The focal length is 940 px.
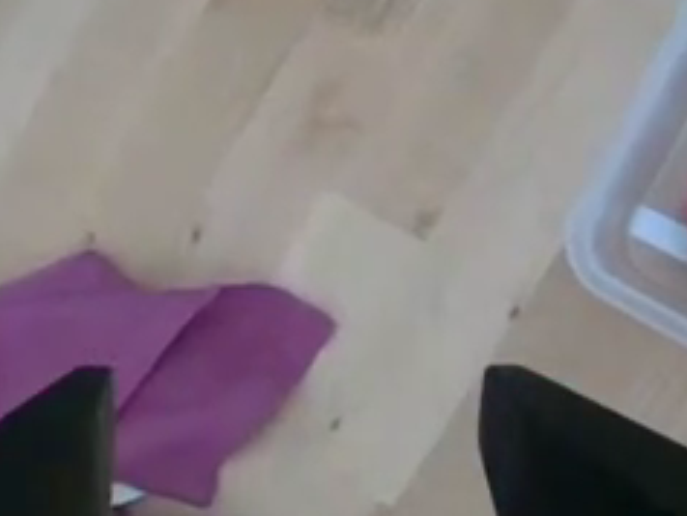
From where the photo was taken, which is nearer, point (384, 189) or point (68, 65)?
point (384, 189)

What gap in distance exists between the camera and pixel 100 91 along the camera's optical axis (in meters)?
0.428

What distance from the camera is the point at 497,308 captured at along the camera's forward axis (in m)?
0.384

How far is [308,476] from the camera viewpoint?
1.281ft

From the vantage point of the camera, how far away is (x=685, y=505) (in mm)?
75

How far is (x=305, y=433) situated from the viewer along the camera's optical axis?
1.289 ft

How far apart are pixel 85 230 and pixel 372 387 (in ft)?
0.488

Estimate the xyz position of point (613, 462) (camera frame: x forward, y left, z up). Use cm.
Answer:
(8.3, -2.2, -1.7)

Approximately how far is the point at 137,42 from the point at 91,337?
14.1 cm

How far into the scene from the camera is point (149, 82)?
1.390 feet

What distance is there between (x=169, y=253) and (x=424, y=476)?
5.68 inches

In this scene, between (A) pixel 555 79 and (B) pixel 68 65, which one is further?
(B) pixel 68 65

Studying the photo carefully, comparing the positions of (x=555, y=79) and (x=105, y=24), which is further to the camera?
(x=105, y=24)

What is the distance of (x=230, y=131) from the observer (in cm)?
41.4

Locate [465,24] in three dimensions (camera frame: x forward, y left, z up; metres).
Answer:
(0.400, -0.049, 0.097)

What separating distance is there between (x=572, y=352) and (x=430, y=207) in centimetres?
7.9

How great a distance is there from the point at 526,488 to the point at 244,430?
11.83 inches

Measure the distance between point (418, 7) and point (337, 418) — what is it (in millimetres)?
176

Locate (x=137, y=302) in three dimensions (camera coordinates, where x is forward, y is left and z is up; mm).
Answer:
(384, 87, -19)

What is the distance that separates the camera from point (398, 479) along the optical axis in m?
0.384

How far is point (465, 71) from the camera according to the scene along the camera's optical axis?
0.398 m
